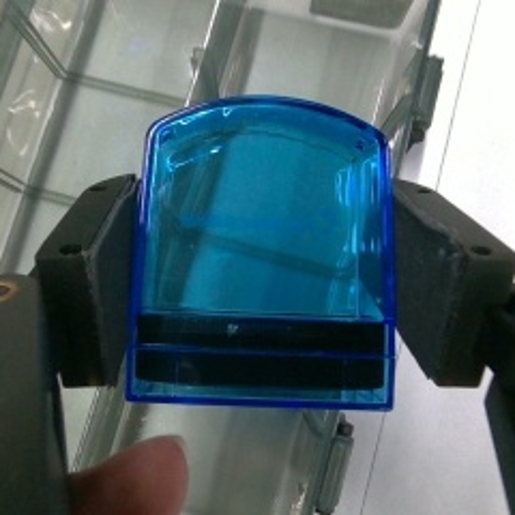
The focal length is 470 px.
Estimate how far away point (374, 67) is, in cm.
17.9
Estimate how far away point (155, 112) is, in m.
0.183
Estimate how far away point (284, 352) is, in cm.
8.7
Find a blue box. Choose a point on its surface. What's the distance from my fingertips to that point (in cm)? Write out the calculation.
Where the fingertips would meet: pixel (246, 237), depth ≈ 10.8 cm
Blue box: pixel (265, 295), depth ≈ 8.9 cm
Ahead = object depth − fingertip depth = 8.9 − 10.8 = -1.9 cm
Right of the fingertips ≈ 0.3 cm
Down from the fingertips ≈ 1.2 cm
Distance = √(ahead² + right² + down²) = √((-1.9)² + 0.3² + 1.2²) = 2.3 cm
